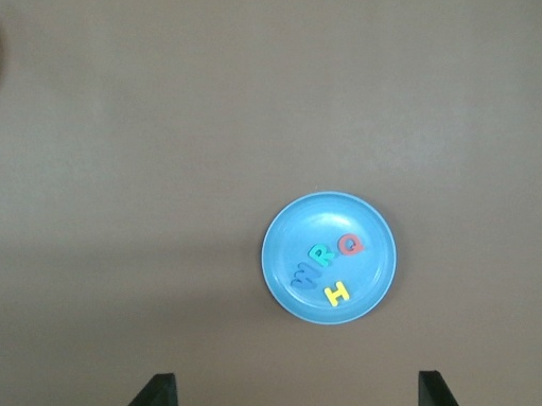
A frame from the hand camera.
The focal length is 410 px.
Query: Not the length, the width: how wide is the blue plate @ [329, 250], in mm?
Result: 198 mm
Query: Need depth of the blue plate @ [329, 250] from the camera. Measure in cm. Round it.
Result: 62 cm
